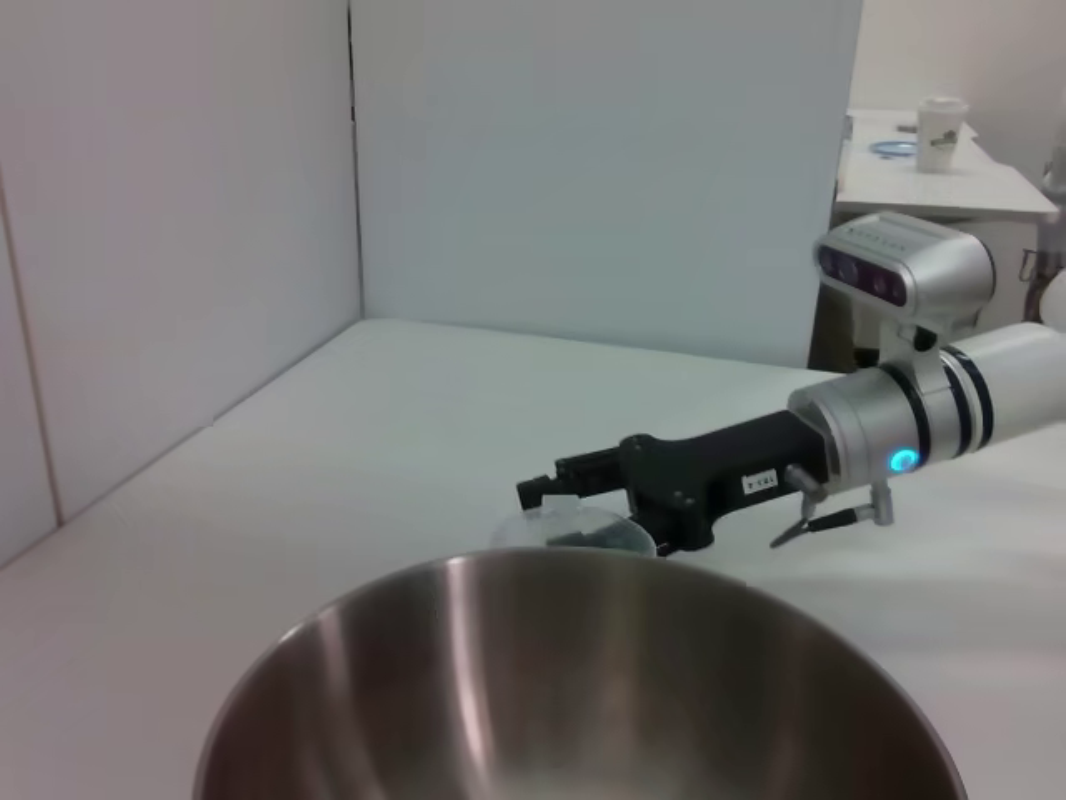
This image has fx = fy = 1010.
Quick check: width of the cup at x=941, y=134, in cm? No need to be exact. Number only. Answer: 7
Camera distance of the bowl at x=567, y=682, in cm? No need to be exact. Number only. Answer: 41
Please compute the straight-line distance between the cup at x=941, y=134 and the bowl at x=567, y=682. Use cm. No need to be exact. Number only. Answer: 165
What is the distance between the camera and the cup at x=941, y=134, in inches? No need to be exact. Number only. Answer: 70
